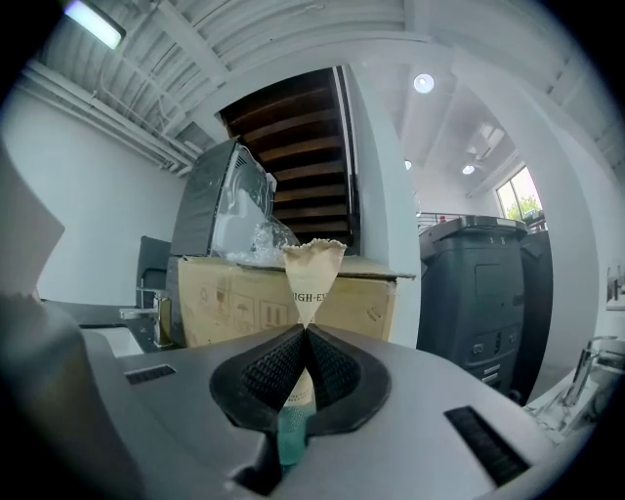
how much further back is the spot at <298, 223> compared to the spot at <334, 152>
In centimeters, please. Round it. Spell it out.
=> eighty-two centimetres
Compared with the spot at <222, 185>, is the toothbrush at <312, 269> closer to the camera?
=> yes
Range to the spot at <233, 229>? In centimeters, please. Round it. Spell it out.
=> seventy-nine centimetres
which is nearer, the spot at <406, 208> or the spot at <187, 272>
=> the spot at <187, 272>
